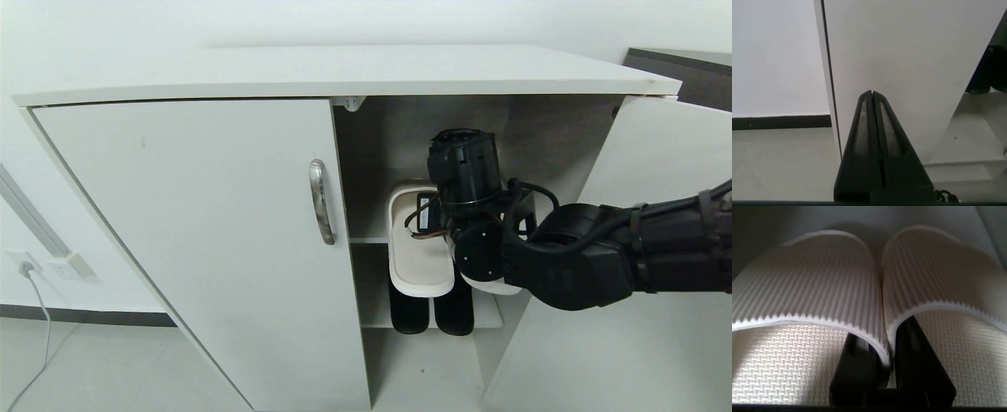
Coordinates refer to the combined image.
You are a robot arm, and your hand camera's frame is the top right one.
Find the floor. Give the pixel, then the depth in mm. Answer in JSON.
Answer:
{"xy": [754, 160], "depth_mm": 633}

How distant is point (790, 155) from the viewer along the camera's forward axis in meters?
0.653

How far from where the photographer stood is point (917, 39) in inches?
10.42

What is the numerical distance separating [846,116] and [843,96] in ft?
0.159

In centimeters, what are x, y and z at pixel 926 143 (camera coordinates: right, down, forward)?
(13.2, 9.3, 44.5)

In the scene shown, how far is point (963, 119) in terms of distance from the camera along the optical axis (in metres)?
0.637

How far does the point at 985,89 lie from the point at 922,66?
214mm

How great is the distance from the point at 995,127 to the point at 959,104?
0.129 metres

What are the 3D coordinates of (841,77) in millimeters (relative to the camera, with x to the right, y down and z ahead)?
(-44, -40, 286)

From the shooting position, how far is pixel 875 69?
0.287 meters

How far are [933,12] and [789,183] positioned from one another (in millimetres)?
610

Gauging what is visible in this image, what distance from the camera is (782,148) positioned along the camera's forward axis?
671 mm

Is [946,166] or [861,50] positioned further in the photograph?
[946,166]

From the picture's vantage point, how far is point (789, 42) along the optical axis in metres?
0.513

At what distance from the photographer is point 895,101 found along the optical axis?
338 mm

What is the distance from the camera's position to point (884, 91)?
1.046ft

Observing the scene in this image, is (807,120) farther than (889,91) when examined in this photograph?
Yes

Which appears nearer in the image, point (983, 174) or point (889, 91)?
point (889, 91)
